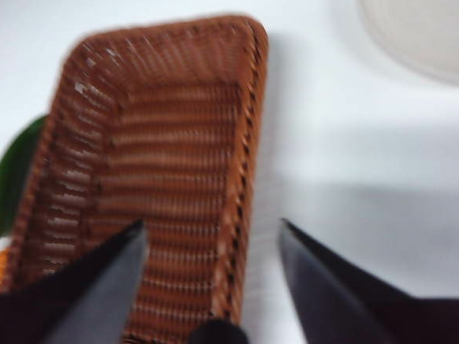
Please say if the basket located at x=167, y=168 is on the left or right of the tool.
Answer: left
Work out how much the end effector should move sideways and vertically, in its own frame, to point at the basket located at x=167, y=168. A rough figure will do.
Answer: left 40 mm, down 48 mm
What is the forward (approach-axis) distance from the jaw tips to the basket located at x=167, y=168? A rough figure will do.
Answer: 184 mm
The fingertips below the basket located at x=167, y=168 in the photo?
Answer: yes
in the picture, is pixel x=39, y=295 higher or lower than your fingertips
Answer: lower
